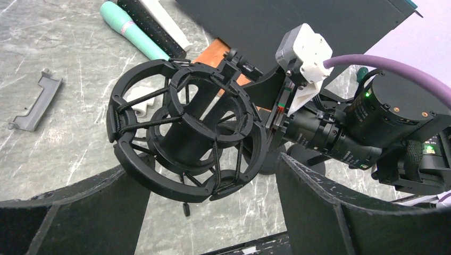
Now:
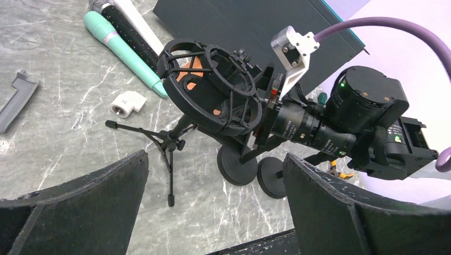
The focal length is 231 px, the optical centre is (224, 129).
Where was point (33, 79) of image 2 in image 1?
[57, 77]
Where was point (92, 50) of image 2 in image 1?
[111, 42]
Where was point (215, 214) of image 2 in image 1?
[241, 205]
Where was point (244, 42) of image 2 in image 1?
[268, 18]
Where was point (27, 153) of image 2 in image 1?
[55, 149]
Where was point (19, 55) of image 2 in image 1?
[43, 54]
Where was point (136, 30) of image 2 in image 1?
[153, 17]
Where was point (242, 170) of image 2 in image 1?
[269, 159]
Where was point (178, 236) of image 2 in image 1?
[203, 227]
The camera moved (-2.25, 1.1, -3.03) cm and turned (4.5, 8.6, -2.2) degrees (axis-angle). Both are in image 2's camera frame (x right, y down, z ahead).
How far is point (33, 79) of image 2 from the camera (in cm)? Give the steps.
Match in image 1: (57, 77)
Lens distortion: small
Without the rotation = (57, 77) rotated by (-4.5, -8.6, 2.2) degrees = (3, 82)
Shift in x = 3 − 33 = -30 px
Pixels from centre = 3 − 224 = -221 px
Depth = (focal length × move right − pixels from centre × move ahead) ÷ shift = (231 × (-2.25) − (-221) × (-3.03)) ÷ (-30) = (-519.75 − 669.63) ÷ (-30) = -1189.38 ÷ (-30) = 39.6 cm
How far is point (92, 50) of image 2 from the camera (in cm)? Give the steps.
Match in image 1: (111, 42)
Lens distortion: small
Without the rotation = (111, 42) rotated by (-4.5, -8.6, 2.2) degrees = (72, 50)
Shift in x = 72 − 92 = -20 px
Pixels from centre = 72 − 224 = -152 px
Depth = (focal length × move right − pixels from centre × move ahead) ÷ shift = (231 × (-2.25) − (-152) × (-3.03)) ÷ (-20) = (-519.75 − 460.56) ÷ (-20) = -980.31 ÷ (-20) = 49.0 cm
